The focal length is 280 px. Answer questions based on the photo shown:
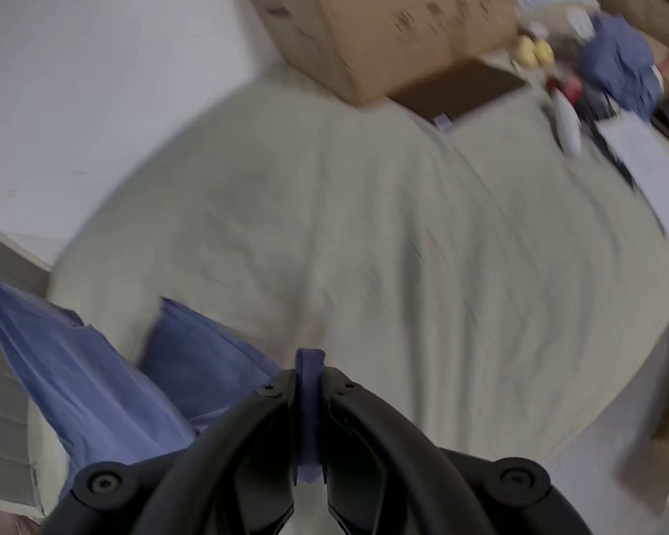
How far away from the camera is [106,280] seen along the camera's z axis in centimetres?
55.6

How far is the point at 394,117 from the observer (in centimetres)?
45.2

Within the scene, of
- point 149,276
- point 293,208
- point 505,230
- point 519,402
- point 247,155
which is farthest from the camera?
point 247,155

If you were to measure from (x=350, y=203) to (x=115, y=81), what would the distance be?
3.183ft

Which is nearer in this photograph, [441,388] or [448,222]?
[441,388]

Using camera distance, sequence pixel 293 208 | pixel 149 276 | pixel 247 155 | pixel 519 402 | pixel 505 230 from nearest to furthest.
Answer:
pixel 519 402, pixel 505 230, pixel 293 208, pixel 149 276, pixel 247 155

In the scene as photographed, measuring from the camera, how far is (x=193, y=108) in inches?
32.65

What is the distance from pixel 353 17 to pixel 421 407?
0.583 m

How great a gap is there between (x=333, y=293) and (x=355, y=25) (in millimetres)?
456

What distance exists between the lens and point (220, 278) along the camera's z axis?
0.412 m

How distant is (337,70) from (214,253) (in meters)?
0.435

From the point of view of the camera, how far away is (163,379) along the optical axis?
34.5 cm

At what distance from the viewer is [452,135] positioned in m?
0.390

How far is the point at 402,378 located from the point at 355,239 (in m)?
0.184

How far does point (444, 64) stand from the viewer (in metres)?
0.474

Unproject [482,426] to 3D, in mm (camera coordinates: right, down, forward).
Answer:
(150, 160, 224)

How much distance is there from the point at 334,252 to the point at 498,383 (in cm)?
25.3

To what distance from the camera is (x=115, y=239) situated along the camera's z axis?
0.627 meters

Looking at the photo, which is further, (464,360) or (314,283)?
(314,283)

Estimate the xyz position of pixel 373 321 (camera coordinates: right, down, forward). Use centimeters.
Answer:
(4.5, 6.2, 31.1)

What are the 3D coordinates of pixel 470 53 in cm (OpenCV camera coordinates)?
(32.8, -48.8, 46.4)

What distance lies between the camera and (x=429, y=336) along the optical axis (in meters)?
0.284

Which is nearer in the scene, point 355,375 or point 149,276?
point 355,375
